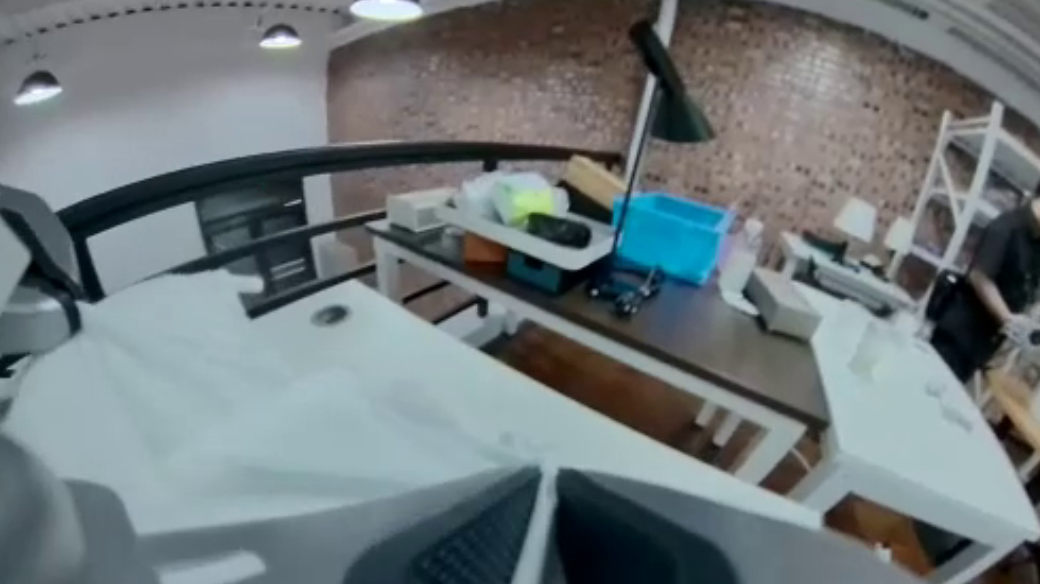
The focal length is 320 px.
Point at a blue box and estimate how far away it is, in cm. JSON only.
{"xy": [680, 236], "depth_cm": 75.4}
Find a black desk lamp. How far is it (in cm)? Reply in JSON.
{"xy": [676, 119], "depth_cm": 52.3}
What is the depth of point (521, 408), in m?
0.36
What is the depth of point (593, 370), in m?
1.66
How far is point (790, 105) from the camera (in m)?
1.66
